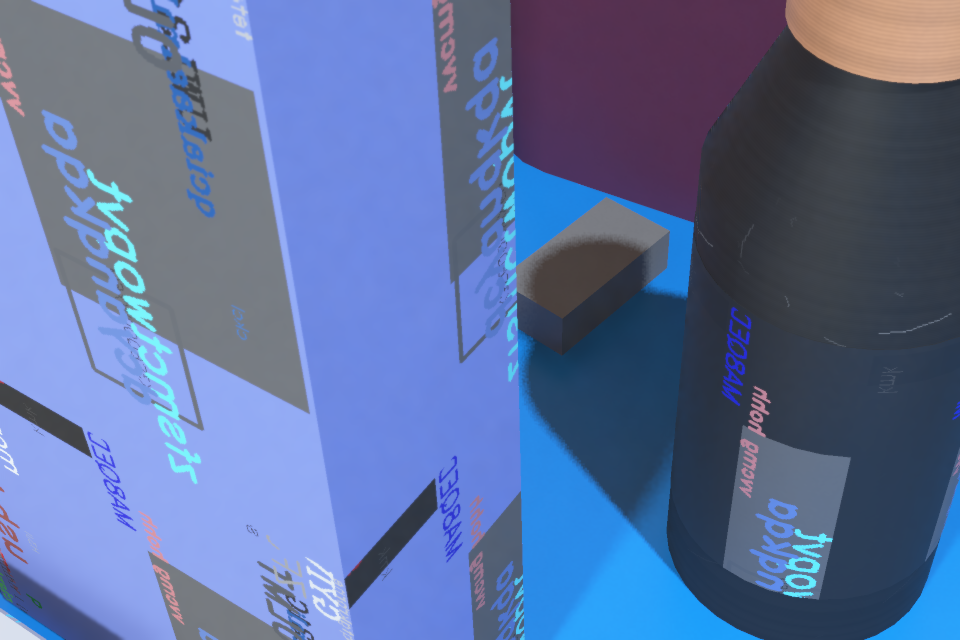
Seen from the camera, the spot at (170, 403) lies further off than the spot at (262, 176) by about 4 cm.
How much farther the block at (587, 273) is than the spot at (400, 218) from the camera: 16 cm.
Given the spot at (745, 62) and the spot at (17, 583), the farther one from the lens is the spot at (745, 62).
